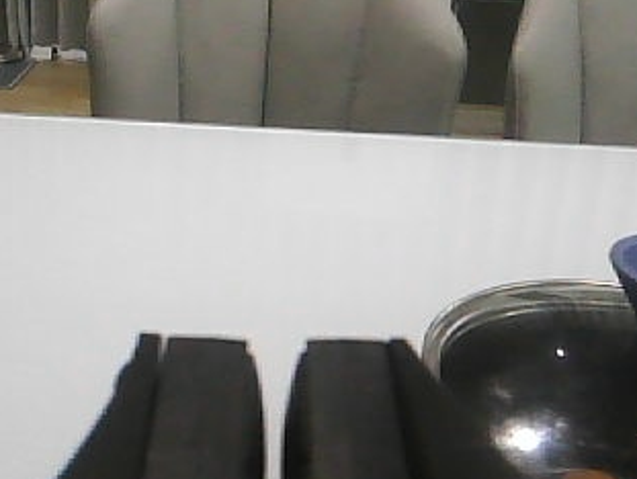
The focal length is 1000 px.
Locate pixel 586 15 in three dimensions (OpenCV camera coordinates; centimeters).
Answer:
(35.5, -29.7, 133.3)

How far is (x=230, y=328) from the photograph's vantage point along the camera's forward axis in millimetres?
556

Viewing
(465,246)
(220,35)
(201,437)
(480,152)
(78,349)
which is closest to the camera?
(201,437)

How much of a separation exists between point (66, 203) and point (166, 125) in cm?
19.4

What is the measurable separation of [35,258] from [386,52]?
786mm

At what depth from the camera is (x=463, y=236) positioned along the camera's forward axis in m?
0.704

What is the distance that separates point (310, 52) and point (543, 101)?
31.6 cm

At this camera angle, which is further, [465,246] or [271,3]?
[271,3]

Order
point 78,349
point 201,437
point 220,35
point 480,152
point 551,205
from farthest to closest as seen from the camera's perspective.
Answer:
point 220,35 > point 480,152 > point 551,205 > point 78,349 > point 201,437

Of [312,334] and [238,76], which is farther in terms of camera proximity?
[238,76]

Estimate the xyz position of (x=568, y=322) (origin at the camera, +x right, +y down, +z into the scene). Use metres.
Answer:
(0.102, 0.034, 0.421)

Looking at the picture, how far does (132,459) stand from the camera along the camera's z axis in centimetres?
9.0

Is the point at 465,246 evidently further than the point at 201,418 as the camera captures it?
Yes

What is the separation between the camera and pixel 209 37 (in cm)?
132.9

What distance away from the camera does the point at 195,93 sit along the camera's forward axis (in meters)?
1.338

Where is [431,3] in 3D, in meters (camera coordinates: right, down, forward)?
(0.146, -0.307, 1.292)

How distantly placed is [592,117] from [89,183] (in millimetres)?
831

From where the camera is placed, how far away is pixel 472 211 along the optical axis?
746 mm

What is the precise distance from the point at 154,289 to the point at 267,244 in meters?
0.099

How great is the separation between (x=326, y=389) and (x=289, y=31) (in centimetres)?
128.6

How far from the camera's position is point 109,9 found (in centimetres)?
122.7

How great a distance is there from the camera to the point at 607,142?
137.5 cm

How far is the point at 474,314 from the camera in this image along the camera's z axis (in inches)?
15.76
